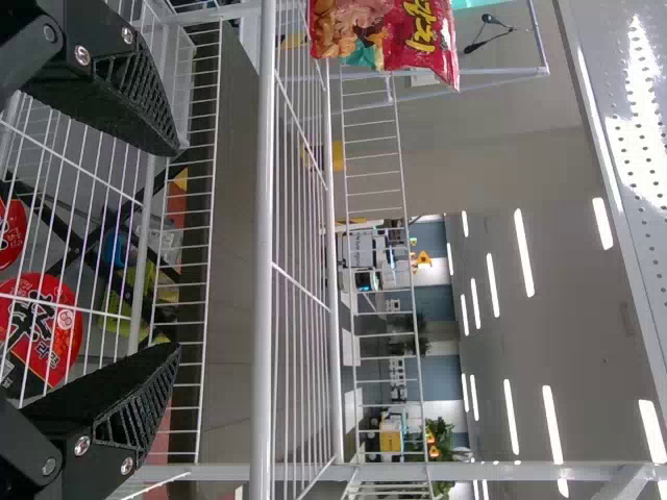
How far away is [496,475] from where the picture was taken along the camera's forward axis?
1.406 ft

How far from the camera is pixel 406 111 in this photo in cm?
172.4

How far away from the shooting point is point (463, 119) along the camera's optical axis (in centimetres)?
166.5

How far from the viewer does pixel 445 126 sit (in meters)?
1.670

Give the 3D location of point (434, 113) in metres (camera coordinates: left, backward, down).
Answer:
(-0.397, -1.699, -0.560)

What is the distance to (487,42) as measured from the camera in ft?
5.736

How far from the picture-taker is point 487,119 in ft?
5.399

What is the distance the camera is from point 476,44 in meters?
1.745

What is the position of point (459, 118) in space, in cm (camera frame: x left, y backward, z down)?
(-49.2, -166.9, -52.9)

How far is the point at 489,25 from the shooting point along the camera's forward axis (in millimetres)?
1784

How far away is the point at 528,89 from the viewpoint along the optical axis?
1648 mm
